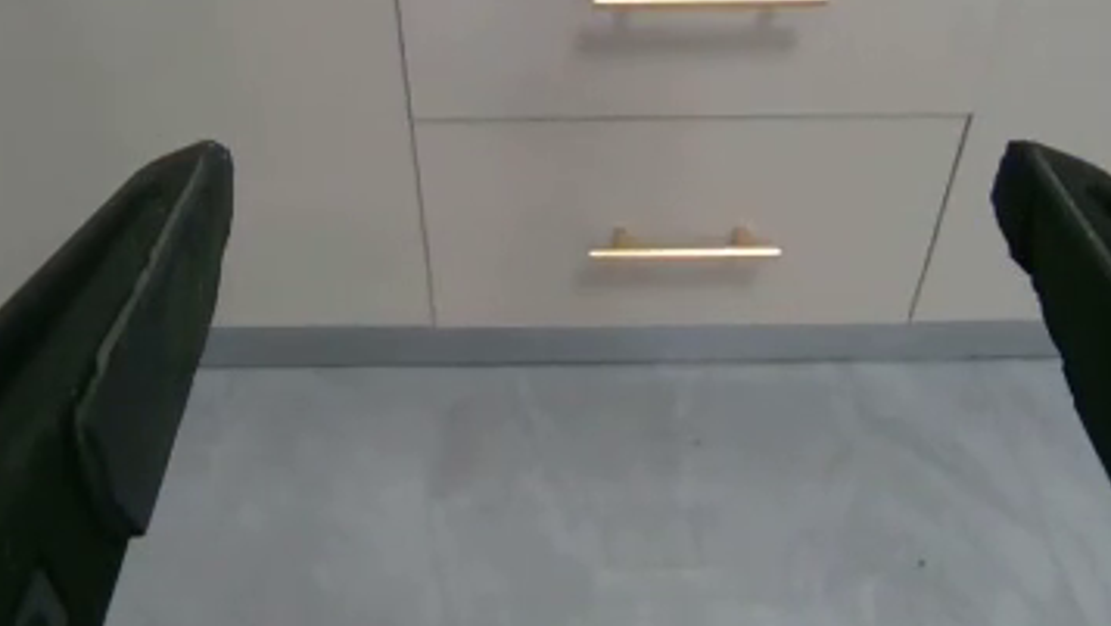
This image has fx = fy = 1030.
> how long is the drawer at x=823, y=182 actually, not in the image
approx. 15.6 inches
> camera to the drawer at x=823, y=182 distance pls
approx. 30.4 inches
